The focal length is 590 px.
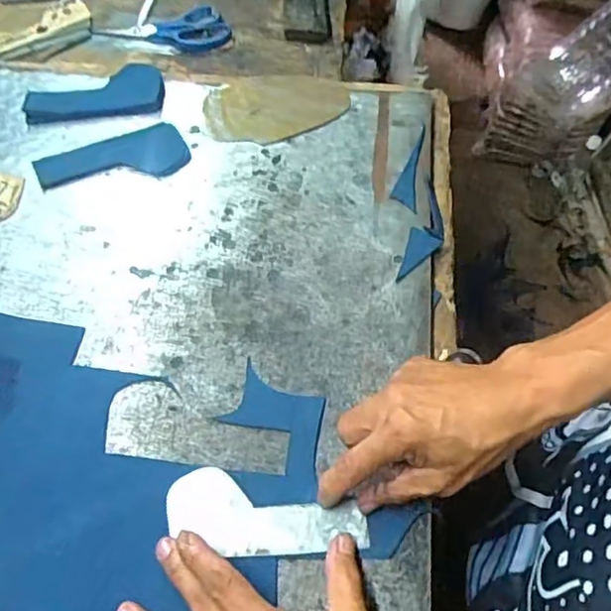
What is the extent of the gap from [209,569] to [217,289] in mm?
225

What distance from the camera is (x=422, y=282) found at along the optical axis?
502 mm

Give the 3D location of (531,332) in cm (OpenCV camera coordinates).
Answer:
(60.1, 7.3, 157.6)

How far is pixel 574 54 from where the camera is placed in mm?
1601

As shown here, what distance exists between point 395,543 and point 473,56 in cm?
209.6

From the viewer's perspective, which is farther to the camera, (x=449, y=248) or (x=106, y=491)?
(x=449, y=248)

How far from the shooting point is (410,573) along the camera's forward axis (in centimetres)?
39.0

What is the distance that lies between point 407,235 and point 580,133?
4.587 feet

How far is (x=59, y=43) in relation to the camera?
68.1 centimetres

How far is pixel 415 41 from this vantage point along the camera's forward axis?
1115 millimetres

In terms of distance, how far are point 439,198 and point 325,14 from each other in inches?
12.87

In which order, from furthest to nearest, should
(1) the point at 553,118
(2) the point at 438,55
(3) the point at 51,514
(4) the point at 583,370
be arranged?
(2) the point at 438,55
(1) the point at 553,118
(3) the point at 51,514
(4) the point at 583,370

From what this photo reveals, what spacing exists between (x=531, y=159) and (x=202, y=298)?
1.55 metres

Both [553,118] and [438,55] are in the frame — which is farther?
[438,55]

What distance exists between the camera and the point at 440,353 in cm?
47.7

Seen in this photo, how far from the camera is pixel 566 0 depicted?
1753 millimetres

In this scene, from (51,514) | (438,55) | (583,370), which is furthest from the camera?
(438,55)

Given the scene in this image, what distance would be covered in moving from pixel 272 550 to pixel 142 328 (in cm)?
20.0

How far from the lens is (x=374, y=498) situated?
1.284 feet

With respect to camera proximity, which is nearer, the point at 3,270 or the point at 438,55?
the point at 3,270

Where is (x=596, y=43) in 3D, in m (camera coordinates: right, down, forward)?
(0.777, -0.701, 1.580)

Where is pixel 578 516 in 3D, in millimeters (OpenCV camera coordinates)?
(146, 112, 315)

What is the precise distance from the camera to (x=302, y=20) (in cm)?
71.2
